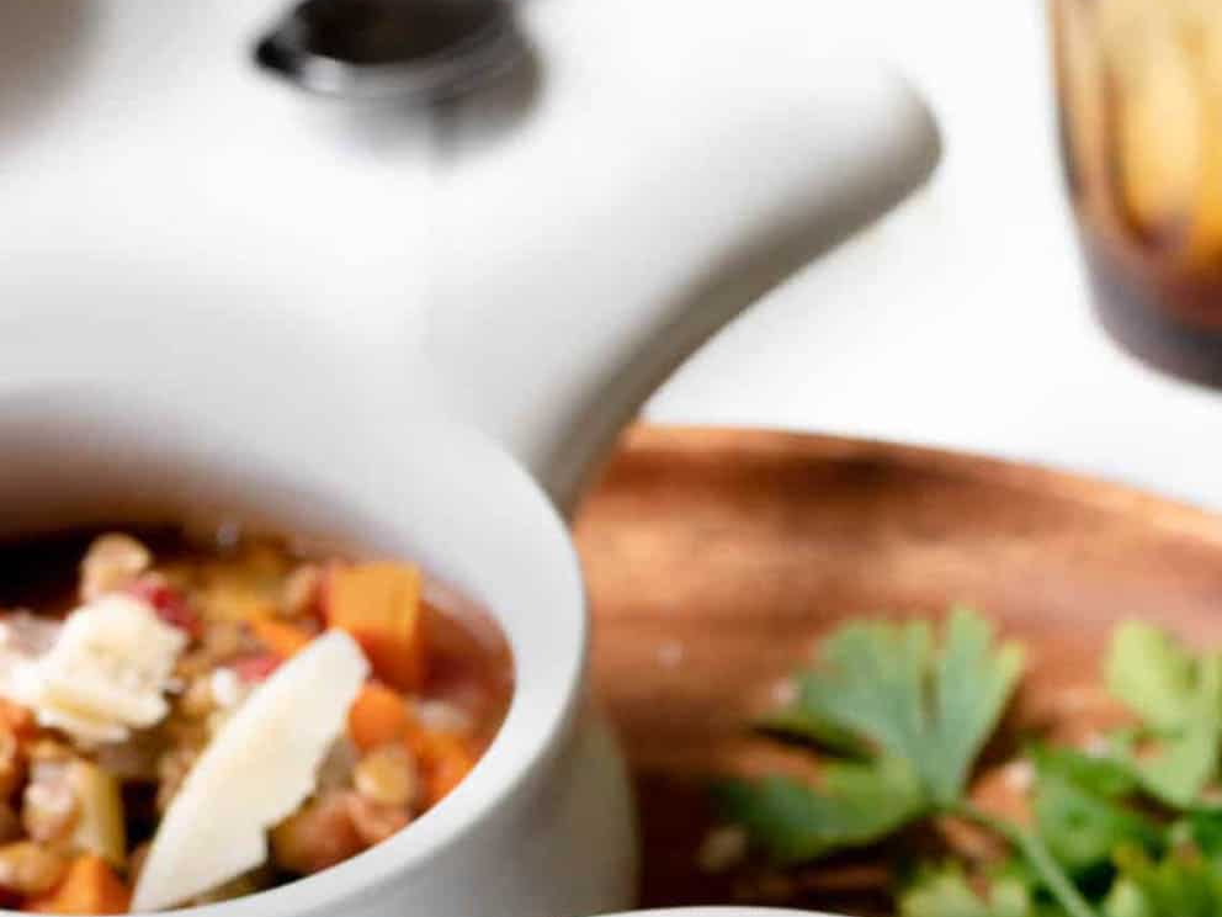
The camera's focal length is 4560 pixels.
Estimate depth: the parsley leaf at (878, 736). Approximately 0.591m.
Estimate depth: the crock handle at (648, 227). Approximately 0.590m.
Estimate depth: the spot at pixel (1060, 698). Approximately 0.613m.
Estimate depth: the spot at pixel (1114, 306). Approximately 0.741m.
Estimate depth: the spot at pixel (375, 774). Approximately 0.544m.
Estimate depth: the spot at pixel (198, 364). Approximately 0.575m.
